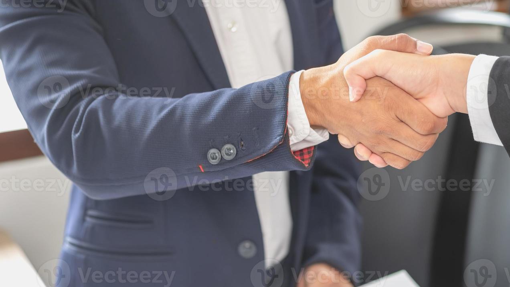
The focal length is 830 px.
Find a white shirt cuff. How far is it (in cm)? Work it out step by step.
Pixel: (481, 100)
Endpoints: (478, 56), (483, 142)
Size in the image = sqrt((483 - 478)^2 + (142 - 56)^2) = 86 px
Real size ≈ 7.8 cm
Distance = focal length * real size / size in the image = 830 * 7.8 / 86 = 75.3 cm
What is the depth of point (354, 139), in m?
0.812
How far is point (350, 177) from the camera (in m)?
1.063
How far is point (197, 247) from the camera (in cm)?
87.5
